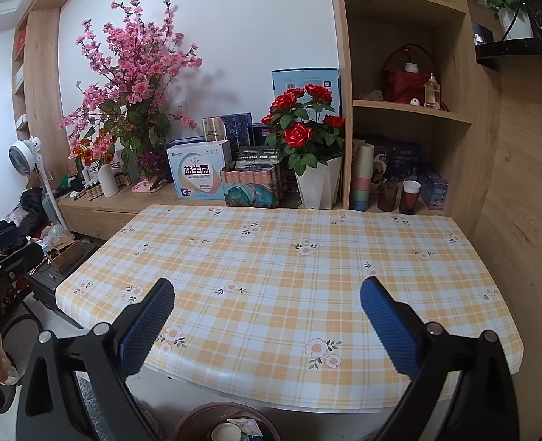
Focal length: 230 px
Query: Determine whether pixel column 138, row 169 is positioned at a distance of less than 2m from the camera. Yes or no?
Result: yes
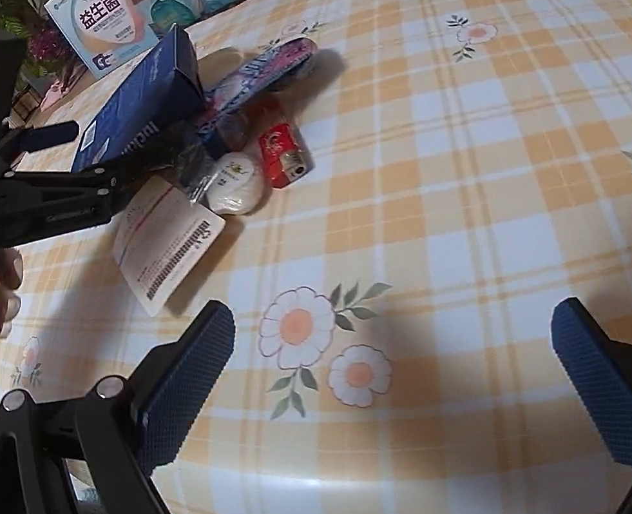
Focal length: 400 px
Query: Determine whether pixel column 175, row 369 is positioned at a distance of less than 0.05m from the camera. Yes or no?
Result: no
